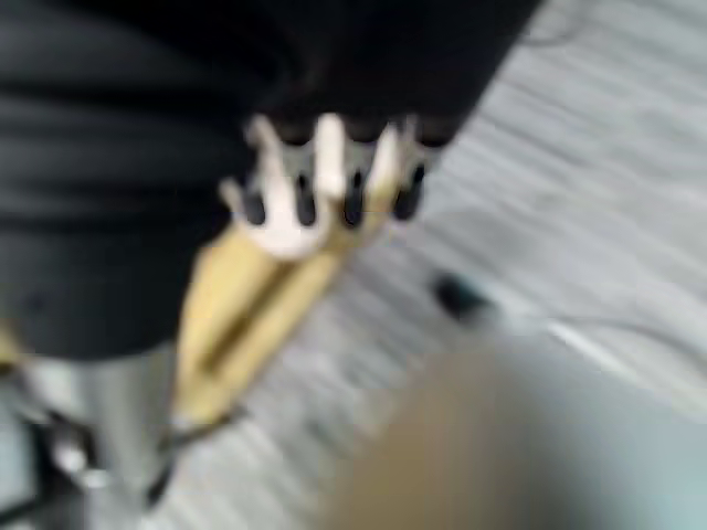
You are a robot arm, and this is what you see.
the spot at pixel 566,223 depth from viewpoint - 58.2 centimeters.
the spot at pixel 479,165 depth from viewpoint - 64.7 centimeters.
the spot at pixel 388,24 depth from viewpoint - 6.6 centimeters.
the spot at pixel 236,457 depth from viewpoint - 70.0 centimeters.
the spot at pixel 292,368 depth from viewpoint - 68.8 centimeters.
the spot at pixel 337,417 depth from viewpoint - 64.5 centimeters.
